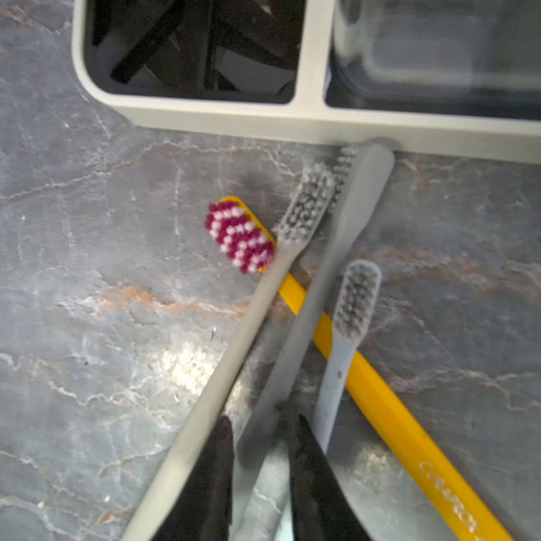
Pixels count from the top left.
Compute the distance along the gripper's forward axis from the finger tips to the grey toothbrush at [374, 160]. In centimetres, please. 3.1cm.
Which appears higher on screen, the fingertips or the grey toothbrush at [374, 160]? The grey toothbrush at [374, 160].
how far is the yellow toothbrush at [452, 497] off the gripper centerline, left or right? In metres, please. Right 0.059m.
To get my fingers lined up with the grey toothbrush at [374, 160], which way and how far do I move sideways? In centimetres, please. Right 3.4cm.
